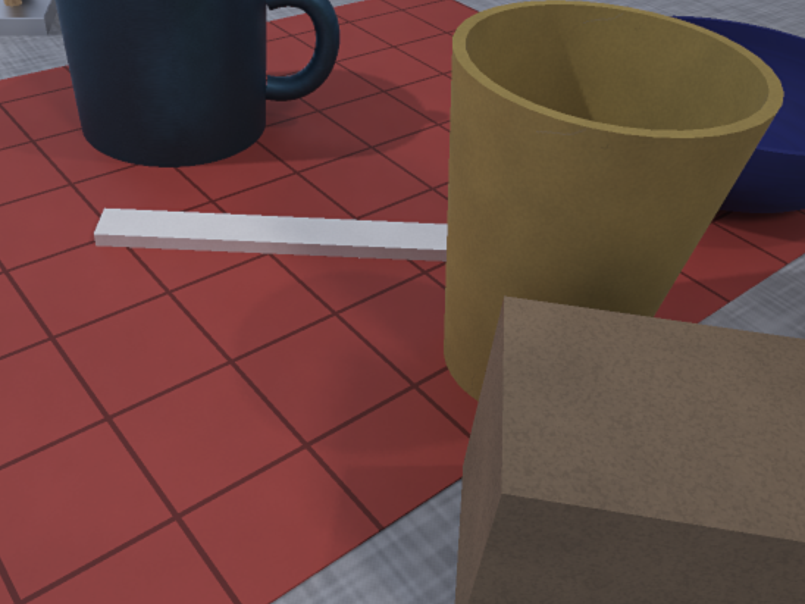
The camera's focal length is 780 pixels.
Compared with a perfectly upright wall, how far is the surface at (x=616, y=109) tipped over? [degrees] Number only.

7

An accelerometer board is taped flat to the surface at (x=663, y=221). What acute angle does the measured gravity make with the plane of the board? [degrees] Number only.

7

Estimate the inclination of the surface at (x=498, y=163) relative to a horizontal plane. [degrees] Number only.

83

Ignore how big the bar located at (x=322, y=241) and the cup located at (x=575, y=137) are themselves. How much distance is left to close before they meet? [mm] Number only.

23

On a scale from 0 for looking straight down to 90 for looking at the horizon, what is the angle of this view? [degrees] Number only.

50

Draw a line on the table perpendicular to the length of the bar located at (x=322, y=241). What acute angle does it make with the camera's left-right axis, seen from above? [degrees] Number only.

82

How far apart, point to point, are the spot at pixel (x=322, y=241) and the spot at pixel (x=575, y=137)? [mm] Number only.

128

